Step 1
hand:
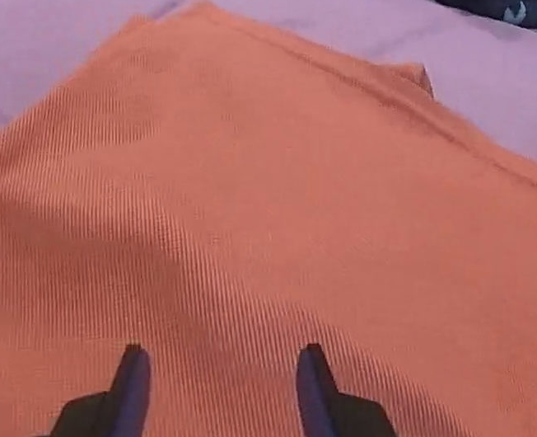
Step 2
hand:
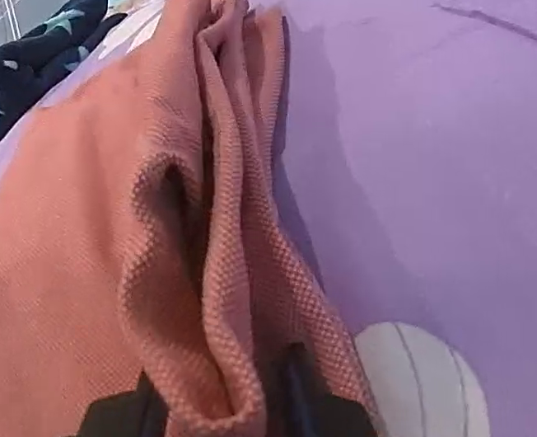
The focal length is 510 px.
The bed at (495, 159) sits 12.7 cm from the camera.
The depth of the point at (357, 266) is 13.8 cm.
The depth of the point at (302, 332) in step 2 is 12.3 cm.
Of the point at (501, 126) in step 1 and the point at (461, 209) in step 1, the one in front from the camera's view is the point at (461, 209) in step 1.
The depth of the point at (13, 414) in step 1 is 15.0 cm.
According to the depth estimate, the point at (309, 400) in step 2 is 9.4 cm from the camera.
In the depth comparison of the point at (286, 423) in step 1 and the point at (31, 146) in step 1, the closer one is the point at (286, 423) in step 1.
